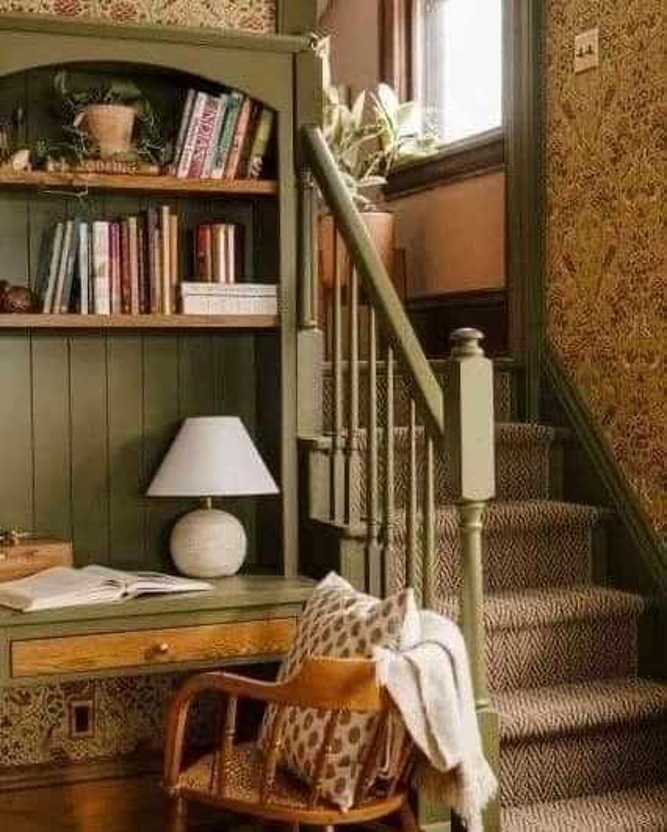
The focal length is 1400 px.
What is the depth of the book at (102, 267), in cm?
352.9
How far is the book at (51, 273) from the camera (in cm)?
354.1
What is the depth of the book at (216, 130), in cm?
360.2
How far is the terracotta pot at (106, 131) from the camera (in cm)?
353.1
